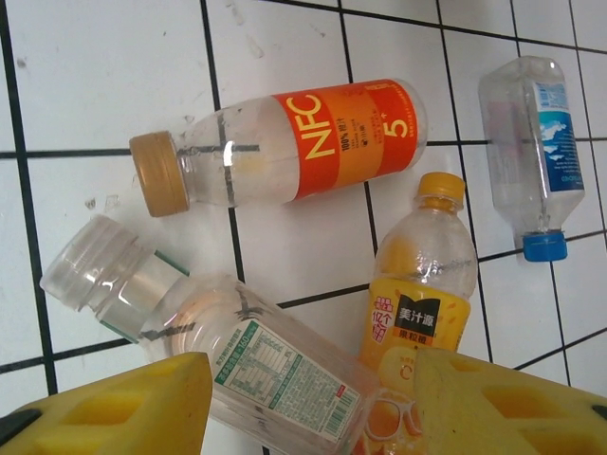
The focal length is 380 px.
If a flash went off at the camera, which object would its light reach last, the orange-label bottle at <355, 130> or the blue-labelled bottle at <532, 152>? the blue-labelled bottle
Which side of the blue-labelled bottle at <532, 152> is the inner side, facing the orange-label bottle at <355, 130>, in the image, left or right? left
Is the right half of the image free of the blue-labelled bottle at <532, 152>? no
